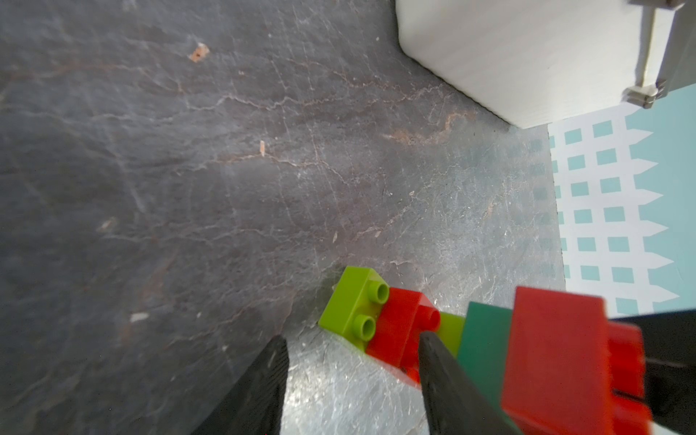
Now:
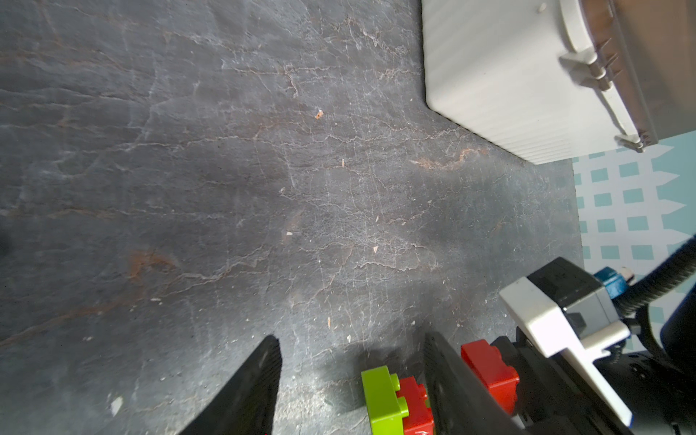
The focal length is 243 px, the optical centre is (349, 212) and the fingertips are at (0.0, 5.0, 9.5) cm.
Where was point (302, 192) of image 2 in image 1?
[166, 220]
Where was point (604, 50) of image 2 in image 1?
out of view
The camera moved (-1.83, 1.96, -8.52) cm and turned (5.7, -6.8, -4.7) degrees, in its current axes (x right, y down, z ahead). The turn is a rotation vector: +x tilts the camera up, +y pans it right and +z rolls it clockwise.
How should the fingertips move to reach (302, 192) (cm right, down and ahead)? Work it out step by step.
Same point in image 1: (166, 220)
Lens distortion: small
With the camera's turn undone = (166, 220) rotated by (-5.7, 6.8, 4.7) degrees = (206, 230)
Shift in x = 206 - 302 = -96 px
Pixels from centre = 206 - 349 = -143 px
Depth = (focal length × move right - pixels from centre × move ahead) / shift = (243 × (-1.83) - (-143) × (-8.52)) / (-96) = (-444.69 - 1218.36) / (-96) = -1663.05 / (-96) = 17.3 cm
Right of the camera = (x - centre x) × depth / focal length = (302 - 349) × 17.3 / 243 = -3.3 cm
Down from the camera = (y - centre y) × depth / focal length = (192 - 212) × 17.3 / 243 = -1.4 cm
From the fingertips = (right, down, depth) - fingertips = (-3.3, -1.4, 17.3) - (0.0, 5.0, 9.5) = (-3.3, -6.4, 7.8) cm
Between the fingers? no
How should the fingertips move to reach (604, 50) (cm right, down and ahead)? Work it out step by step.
Same point in image 1: out of view, so can't triangulate
Depth ≈ 17.2 cm
Right of the camera ≈ 18.1 cm
Down from the camera ≈ -10.8 cm
From the fingertips = (right, down, depth) - fingertips = (18.1, -10.8, 17.2) - (0.0, 5.0, 9.5) = (18.1, -15.8, 7.7) cm
Between the fingers? no
